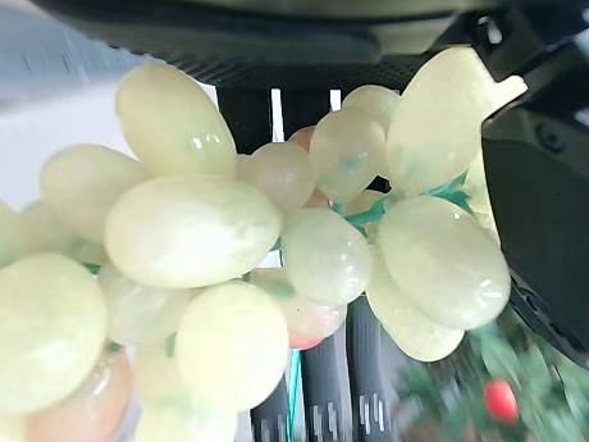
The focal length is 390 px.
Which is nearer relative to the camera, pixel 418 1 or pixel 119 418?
pixel 418 1

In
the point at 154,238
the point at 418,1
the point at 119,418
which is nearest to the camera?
the point at 418,1

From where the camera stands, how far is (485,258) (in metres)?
0.073

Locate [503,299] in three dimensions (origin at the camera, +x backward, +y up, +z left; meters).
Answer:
(-0.074, -0.015, -0.041)

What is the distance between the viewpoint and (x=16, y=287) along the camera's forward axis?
0.230ft

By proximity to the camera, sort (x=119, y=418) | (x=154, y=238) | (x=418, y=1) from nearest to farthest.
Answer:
(x=418, y=1) → (x=154, y=238) → (x=119, y=418)

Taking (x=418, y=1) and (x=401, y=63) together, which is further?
(x=401, y=63)

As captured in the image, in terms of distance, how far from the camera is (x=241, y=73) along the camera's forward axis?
8.3 cm

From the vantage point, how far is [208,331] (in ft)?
0.249

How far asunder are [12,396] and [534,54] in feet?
0.312

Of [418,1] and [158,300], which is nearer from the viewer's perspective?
[418,1]

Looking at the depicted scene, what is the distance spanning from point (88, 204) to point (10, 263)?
0.059 ft

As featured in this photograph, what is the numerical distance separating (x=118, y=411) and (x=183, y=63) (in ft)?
0.236

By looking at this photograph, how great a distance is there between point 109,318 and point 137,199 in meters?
0.025

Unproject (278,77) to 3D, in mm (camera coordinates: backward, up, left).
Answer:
(-89, 33, 3)

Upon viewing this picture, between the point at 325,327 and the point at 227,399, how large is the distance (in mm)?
25

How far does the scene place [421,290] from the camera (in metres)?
0.079

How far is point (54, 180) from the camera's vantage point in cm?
7.5

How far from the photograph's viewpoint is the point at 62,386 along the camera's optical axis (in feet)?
0.235

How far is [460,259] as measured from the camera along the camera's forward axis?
7.5 centimetres

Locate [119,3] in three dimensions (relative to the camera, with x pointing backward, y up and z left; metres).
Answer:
(-0.052, 0.029, 0.023)

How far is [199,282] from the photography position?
0.240ft
